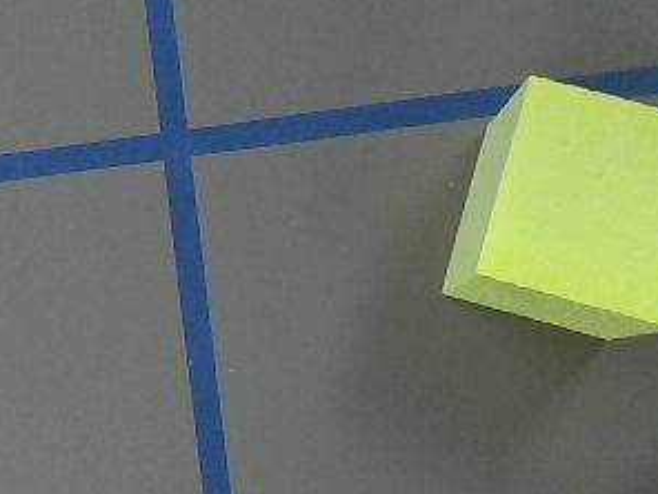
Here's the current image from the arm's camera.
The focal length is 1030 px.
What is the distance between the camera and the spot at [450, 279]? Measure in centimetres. 37.1cm
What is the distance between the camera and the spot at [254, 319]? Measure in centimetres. 37.0cm
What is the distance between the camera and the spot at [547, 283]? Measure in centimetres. 31.9cm
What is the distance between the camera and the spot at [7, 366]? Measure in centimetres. 35.1cm
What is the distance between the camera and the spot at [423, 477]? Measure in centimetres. 37.5cm
